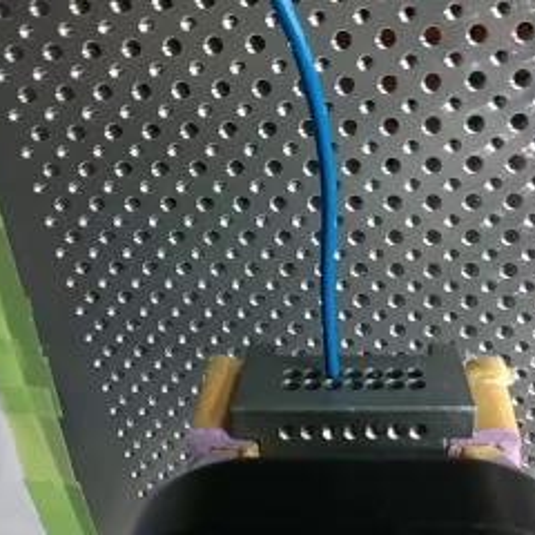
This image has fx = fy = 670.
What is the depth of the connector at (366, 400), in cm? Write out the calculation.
Actual span ≈ 4.0 cm
Opposite edges: (230, 400), (471, 400)
Span in pixels = 471 - 230 = 241 px
Distance from the camera = focal length * actual span / span in pixels = 670 * 4.0 / 241 = 11.1 cm
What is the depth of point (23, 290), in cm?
40.5
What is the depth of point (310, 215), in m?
0.35
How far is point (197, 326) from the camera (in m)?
0.41
